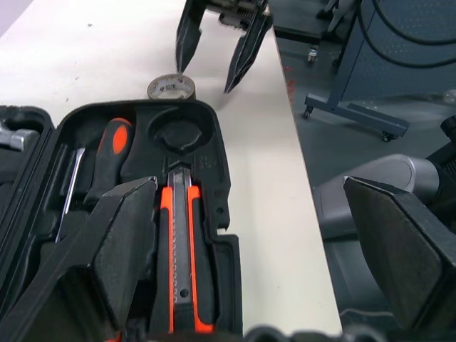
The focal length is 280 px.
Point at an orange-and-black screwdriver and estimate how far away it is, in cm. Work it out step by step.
Position in the image: (115, 146)
Edge pixels: (95, 158), (120, 167)
Span in pixels = √((120 − 95)² + (167 − 158)²) = 27 px
Physical span ≈ 2.1 cm
Depth = focal length × physical span / span in pixels = 280 × 2.1 / 27 = 21.8 cm
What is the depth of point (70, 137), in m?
0.243
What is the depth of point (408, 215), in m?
0.070
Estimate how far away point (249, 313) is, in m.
0.178
